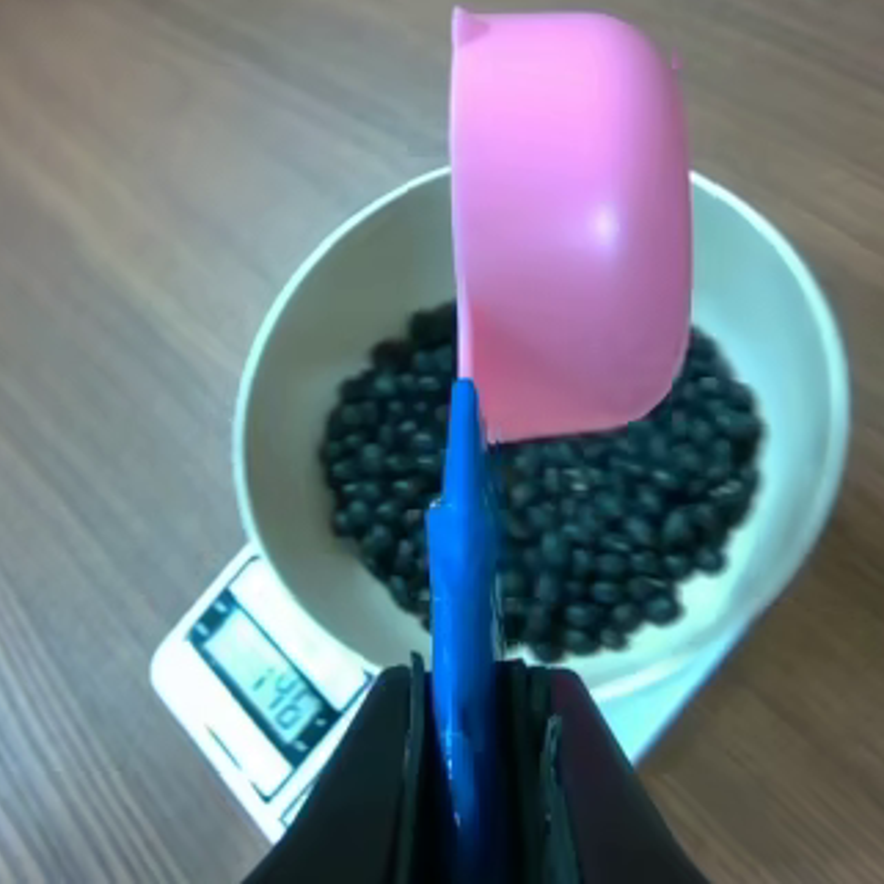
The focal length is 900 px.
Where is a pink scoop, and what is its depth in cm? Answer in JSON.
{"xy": [565, 130], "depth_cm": 12.7}
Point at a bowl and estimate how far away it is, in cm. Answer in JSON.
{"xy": [375, 274], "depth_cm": 29.6}
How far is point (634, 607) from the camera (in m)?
0.267
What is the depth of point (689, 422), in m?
0.281
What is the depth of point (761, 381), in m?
0.274
